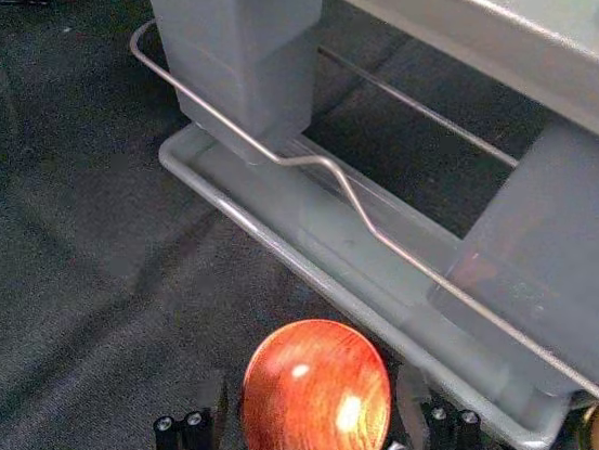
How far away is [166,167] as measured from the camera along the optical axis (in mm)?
235

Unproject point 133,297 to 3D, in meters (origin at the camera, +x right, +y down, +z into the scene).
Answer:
(-0.084, 0.037, 0.212)

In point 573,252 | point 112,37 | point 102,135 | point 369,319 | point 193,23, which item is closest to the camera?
point 573,252

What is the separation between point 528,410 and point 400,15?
0.164 meters

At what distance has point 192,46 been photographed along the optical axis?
16.5 cm

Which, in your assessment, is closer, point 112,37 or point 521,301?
point 521,301

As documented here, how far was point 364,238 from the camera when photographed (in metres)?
0.229

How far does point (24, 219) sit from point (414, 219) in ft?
0.704

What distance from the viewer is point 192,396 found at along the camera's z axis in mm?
191

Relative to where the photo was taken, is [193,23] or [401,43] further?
[401,43]

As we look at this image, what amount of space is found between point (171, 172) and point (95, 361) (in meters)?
0.111

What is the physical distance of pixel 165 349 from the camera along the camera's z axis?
0.200 m

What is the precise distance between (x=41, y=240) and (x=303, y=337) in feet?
0.505

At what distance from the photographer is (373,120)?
282 millimetres

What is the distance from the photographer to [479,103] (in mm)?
296

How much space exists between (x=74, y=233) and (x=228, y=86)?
0.127 metres

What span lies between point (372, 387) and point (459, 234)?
11.2cm

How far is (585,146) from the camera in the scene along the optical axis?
0.088 metres

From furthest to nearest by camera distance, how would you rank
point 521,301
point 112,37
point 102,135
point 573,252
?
point 112,37 → point 102,135 → point 521,301 → point 573,252

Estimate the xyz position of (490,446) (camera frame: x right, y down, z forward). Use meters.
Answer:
(0.082, 0.096, 0.186)

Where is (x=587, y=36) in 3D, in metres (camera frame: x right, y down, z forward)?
(0.046, -0.030, 0.069)

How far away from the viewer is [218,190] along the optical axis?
22.9 centimetres

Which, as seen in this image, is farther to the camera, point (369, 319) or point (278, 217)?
point (278, 217)
